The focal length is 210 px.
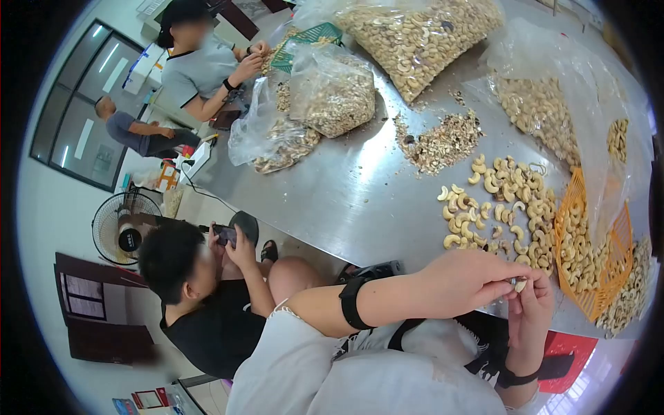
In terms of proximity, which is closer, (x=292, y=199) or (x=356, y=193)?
(x=356, y=193)

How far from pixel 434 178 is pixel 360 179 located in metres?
0.132

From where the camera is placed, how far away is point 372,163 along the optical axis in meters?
0.381

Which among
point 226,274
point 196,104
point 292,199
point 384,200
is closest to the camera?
point 384,200

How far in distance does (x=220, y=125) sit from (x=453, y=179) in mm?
889

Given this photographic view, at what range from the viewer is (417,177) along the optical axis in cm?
34.5

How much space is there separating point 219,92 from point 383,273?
0.892m

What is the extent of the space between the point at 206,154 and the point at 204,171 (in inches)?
3.75

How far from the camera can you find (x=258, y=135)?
0.366 metres

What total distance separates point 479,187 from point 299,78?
16.87 inches

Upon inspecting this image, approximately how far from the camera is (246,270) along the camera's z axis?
608mm

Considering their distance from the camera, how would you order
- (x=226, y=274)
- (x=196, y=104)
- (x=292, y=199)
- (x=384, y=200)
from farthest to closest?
(x=226, y=274) → (x=196, y=104) → (x=292, y=199) → (x=384, y=200)

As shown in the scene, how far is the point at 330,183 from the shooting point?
0.407m

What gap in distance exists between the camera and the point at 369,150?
0.392m

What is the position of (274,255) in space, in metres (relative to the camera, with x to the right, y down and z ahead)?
(-0.423, 0.289, 1.258)

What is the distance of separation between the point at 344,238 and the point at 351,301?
0.501ft

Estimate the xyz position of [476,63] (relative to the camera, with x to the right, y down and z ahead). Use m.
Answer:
(0.352, -0.380, 0.378)

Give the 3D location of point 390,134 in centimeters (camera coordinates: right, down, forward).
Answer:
(9.3, -14.3, 38.5)

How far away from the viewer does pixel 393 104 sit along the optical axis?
401mm

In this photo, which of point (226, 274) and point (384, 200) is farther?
point (226, 274)

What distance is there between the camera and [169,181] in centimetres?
206.5

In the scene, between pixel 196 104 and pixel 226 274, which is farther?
pixel 226 274

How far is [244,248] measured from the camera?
23.78 inches
